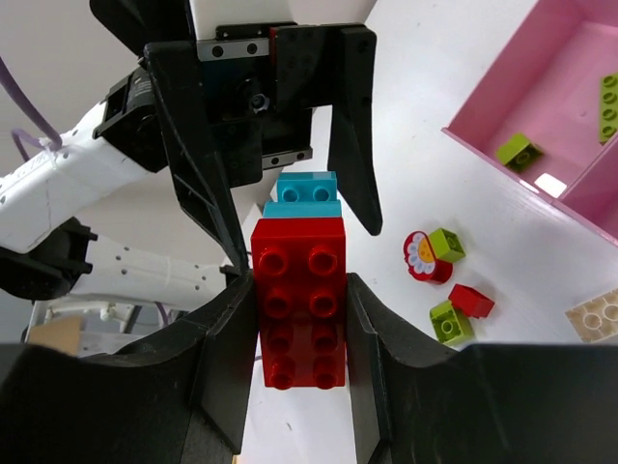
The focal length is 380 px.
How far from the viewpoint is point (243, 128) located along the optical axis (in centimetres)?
23.8

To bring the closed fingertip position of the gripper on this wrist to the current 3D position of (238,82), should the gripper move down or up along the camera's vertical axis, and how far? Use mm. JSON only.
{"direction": "up", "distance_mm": 108}

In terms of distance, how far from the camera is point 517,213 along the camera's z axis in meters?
0.40

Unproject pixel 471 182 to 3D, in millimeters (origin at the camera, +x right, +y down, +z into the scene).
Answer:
(183, -56, 448)

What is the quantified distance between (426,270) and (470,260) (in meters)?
0.05

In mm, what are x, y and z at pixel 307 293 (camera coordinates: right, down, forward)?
(-3, 22, 129)

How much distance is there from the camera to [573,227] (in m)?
0.35

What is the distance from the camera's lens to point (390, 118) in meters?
0.59

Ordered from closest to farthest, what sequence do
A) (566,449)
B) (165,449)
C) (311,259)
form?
(566,449)
(165,449)
(311,259)

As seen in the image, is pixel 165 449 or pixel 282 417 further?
pixel 282 417

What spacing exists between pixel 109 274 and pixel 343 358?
41.6cm

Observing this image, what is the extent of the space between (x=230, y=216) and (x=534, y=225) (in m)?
0.32

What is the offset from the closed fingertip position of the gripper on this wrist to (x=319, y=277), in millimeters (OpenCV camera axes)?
(6, -3, -23)

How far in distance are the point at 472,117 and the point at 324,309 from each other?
0.36 metres

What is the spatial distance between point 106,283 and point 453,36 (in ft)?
1.85

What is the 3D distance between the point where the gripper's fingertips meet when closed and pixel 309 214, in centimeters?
2.5

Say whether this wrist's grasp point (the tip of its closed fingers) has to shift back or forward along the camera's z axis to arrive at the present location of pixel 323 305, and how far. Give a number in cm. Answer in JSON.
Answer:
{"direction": "back", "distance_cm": 2.0}

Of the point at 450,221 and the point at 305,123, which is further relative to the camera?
the point at 450,221

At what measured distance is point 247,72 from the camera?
0.23 meters

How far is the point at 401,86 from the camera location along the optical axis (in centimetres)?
58.7

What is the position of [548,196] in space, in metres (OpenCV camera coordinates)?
(0.186, -0.026, 0.302)

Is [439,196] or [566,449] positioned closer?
[566,449]

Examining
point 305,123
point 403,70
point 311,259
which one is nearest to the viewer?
point 311,259

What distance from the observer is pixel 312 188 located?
19.1 cm

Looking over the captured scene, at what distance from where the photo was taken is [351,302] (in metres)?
0.11

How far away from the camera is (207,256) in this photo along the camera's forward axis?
3.006 feet

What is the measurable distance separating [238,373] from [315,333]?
3.5 cm
